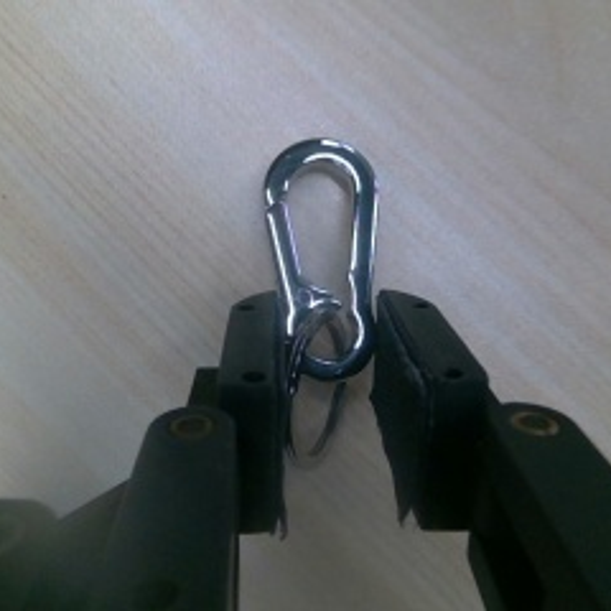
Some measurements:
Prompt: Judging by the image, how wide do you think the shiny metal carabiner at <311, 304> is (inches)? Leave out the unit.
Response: 0.8

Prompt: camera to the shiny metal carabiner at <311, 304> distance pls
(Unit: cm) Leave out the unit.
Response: 9.6

